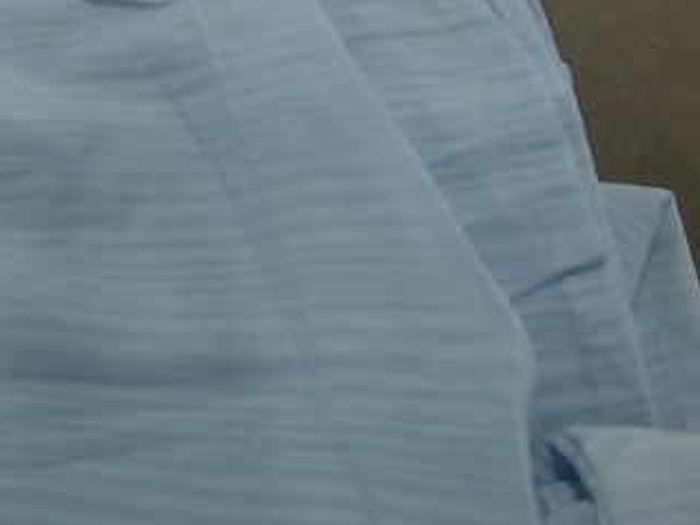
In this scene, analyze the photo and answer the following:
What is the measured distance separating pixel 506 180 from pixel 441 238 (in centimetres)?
2.0

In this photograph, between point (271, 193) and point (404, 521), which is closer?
point (404, 521)

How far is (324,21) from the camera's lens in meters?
0.247

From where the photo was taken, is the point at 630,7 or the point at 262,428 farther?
the point at 630,7

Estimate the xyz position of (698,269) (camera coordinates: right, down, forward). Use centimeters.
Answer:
(7.3, 0.1, 22.4)

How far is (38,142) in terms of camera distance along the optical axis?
244 millimetres

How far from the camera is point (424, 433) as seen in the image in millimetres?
216

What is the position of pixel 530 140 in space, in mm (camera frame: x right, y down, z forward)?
(40, -28, 234)

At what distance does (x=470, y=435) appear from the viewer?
214 millimetres

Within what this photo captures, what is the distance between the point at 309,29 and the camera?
245 mm

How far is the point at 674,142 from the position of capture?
233 mm

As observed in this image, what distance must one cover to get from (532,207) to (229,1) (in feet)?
0.291

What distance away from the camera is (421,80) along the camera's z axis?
24.1 cm

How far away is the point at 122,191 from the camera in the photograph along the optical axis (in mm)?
240

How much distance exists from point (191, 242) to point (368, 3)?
7.3 centimetres

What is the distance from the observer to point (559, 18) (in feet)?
0.807

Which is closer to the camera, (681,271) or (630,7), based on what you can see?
(681,271)

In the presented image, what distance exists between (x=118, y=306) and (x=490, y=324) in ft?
0.274

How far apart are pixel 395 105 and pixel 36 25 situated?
0.096 m

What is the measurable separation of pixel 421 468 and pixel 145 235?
8.2 cm

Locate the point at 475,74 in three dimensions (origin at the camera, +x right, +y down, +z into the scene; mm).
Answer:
(29, -44, 240)
